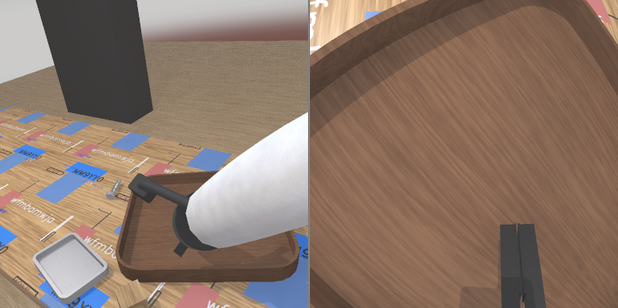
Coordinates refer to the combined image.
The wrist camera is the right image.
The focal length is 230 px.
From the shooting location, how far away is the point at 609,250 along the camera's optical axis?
0.499 feet

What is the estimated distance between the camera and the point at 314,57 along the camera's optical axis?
8.0 cm

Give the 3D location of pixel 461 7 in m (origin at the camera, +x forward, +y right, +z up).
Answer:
(0.130, -0.005, 0.093)

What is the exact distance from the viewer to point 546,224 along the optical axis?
0.443 ft

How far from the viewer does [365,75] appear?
112 mm

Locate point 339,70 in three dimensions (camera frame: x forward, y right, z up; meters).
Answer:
(0.102, -0.063, 0.041)

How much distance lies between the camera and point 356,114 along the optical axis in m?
0.109

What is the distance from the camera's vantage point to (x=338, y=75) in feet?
0.345

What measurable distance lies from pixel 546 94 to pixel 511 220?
85 mm

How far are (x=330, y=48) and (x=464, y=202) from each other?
98mm

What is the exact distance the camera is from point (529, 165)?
5.35 inches

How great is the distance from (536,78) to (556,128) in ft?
0.119

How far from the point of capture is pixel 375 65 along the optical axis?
0.114 m

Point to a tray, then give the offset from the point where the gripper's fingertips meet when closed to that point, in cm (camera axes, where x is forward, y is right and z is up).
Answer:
(457,159), offset (1.8, -2.8, 3.3)

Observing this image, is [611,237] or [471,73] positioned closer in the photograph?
[471,73]

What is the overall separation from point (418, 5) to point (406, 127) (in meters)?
0.061
